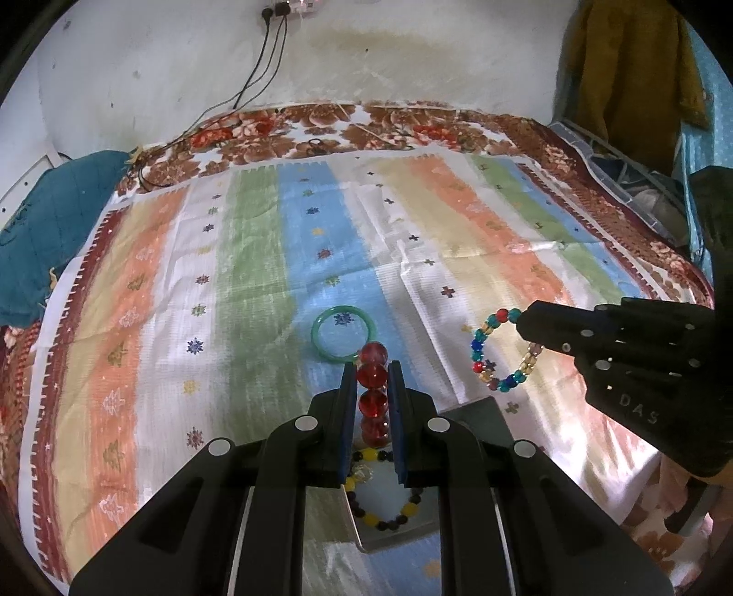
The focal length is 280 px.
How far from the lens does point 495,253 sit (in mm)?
433

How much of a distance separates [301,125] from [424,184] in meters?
0.45

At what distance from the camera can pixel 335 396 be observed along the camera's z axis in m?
0.09

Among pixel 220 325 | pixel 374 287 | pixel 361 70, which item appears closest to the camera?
pixel 220 325

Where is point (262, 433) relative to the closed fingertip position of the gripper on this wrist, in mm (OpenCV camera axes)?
(-104, 91, 106)

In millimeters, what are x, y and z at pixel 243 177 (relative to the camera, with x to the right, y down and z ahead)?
(-285, -280, 540)

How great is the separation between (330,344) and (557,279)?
1.294 feet

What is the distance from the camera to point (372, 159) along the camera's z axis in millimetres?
629

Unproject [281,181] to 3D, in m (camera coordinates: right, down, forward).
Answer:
(-0.190, -0.255, 0.532)

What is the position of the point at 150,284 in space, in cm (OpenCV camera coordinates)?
(-34.4, -2.9, 33.9)

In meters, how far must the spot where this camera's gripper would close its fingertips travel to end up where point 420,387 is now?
0.17

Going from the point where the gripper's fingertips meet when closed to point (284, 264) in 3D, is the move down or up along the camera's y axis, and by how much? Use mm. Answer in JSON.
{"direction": "up", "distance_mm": 89}

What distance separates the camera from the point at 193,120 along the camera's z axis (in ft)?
2.05

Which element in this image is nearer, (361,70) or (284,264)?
(284,264)

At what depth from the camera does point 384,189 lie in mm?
532

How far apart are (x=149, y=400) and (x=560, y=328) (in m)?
0.38

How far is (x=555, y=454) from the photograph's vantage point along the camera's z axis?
22.6cm

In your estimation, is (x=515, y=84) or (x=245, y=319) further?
(x=515, y=84)

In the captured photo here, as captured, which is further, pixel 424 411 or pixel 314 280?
pixel 314 280

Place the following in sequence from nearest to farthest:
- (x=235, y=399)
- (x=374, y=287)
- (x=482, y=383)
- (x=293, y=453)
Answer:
(x=293, y=453) → (x=235, y=399) → (x=482, y=383) → (x=374, y=287)

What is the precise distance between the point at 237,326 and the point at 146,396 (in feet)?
0.49

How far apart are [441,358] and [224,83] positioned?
0.95m

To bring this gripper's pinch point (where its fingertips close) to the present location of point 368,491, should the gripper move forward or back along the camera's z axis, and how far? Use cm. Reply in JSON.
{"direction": "forward", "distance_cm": 8.3}

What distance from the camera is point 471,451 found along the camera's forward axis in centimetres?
6.2

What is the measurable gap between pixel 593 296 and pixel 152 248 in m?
0.81

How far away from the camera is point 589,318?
11.8cm

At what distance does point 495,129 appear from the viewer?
81.3cm
